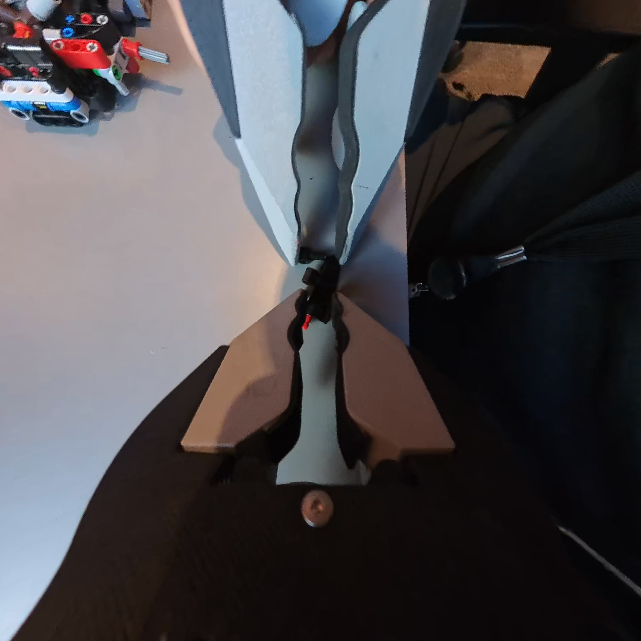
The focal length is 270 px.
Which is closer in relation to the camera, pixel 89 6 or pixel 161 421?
pixel 161 421

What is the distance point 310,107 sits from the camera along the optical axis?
0.168 metres

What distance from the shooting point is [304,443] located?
14.6 cm

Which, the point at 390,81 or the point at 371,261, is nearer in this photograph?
the point at 390,81

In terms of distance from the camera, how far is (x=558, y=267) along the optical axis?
131 mm

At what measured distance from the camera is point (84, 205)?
15.4 centimetres

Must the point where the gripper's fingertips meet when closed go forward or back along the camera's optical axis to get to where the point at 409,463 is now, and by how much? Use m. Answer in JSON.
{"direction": "back", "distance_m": 0.091}

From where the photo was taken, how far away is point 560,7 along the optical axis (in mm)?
216

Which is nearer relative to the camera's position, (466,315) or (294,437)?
(294,437)

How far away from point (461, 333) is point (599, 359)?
6.1 centimetres

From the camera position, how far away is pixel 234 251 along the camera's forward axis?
0.156 meters

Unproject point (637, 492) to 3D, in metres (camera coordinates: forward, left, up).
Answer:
(0.105, -0.123, -0.067)

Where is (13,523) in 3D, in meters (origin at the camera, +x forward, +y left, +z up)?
(0.133, 0.152, -0.101)

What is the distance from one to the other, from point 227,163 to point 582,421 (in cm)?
22.6

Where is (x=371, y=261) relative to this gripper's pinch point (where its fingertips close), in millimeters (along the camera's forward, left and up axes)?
(7, -30, 20)

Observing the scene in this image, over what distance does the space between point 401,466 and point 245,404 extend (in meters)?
0.043

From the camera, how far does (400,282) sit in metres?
0.159

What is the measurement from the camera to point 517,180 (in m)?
0.154

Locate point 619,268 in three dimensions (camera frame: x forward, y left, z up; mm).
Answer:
(114, -126, 22)

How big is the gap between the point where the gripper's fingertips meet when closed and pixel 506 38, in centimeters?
27.9

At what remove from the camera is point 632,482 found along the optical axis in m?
0.106

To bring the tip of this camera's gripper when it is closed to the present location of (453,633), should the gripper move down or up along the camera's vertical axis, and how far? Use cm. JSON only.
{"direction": "down", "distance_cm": 5.8}

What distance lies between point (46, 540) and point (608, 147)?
0.330 metres

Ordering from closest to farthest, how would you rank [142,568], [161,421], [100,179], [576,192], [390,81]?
[142,568] < [161,421] < [390,81] < [576,192] < [100,179]

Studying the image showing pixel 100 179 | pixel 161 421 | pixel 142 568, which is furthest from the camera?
pixel 100 179

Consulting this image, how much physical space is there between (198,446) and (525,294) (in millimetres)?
162

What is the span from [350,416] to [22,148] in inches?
9.22
